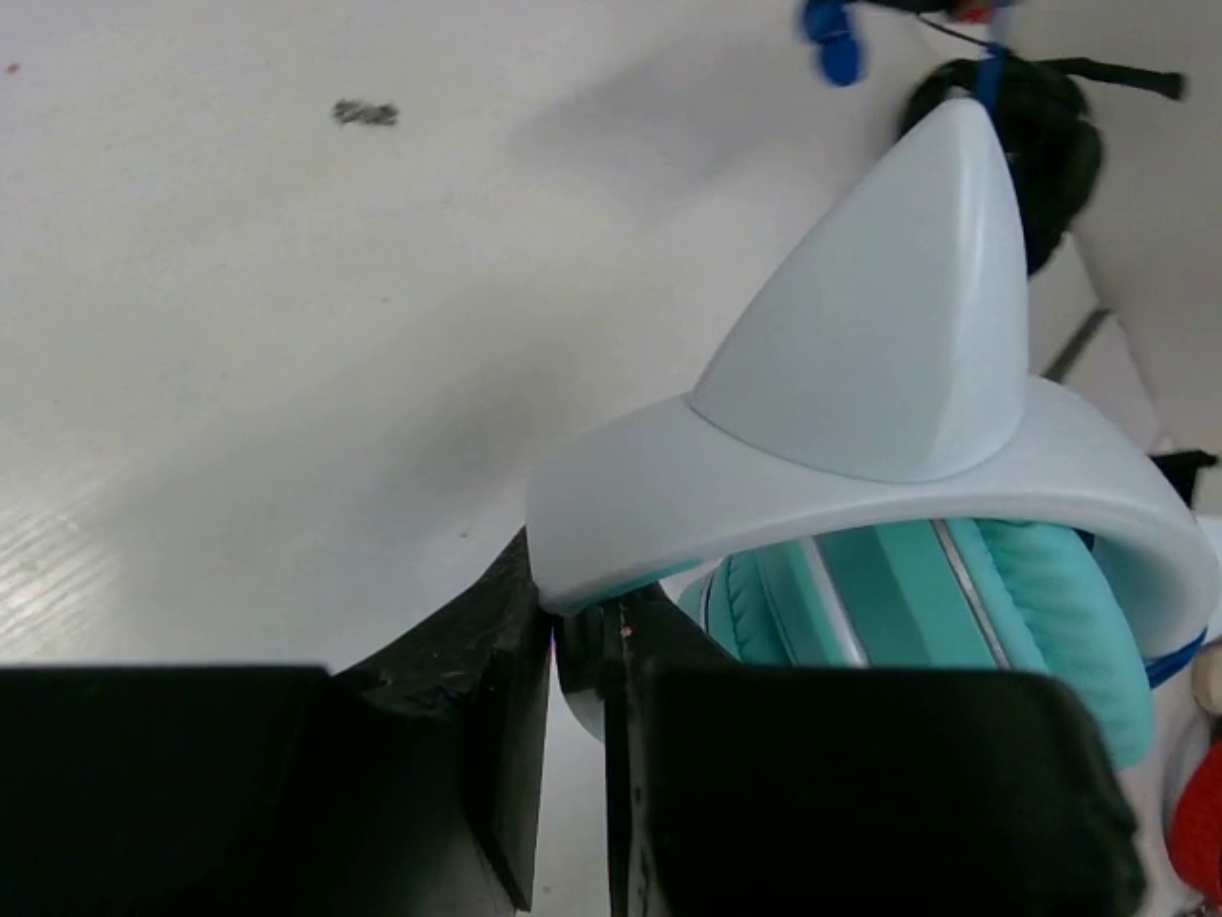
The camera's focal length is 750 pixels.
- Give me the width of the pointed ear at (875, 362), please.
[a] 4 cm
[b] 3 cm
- [a] 4 cm
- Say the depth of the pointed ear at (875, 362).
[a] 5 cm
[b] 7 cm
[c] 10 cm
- [c] 10 cm
